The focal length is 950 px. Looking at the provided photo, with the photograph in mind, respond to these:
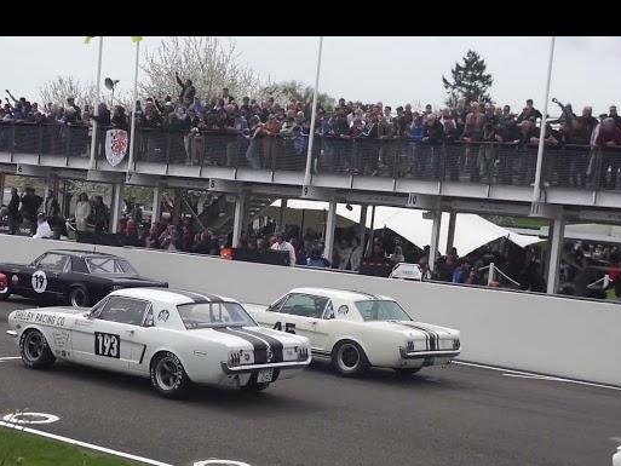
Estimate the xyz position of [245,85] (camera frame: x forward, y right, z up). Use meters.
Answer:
(51.55, -3.54, 8.00)

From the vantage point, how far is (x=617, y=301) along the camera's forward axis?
17.1 metres

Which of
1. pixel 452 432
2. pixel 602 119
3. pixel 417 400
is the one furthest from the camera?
pixel 602 119

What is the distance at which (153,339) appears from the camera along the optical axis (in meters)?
11.5

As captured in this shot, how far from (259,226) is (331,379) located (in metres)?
21.7

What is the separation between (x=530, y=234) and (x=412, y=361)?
26.6m

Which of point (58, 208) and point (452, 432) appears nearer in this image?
point (452, 432)

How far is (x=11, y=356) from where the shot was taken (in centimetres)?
1367

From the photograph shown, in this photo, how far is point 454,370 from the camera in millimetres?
16200

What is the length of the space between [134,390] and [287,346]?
6.66 ft

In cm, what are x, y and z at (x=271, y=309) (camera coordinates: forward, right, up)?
(1511, -62, -122)

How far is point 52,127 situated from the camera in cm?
3005

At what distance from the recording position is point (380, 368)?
15516 mm

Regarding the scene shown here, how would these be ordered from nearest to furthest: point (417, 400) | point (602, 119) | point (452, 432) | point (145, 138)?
point (452, 432)
point (417, 400)
point (602, 119)
point (145, 138)

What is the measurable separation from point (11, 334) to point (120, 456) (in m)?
5.43

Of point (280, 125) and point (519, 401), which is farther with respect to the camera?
point (280, 125)

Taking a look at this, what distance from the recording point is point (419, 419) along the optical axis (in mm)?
11227

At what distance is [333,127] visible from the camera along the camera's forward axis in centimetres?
2445

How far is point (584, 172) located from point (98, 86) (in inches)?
662

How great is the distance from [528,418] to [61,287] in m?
10.7

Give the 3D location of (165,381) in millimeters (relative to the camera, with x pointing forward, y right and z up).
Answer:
(11453, -1761, -1805)

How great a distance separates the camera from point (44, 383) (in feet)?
38.8
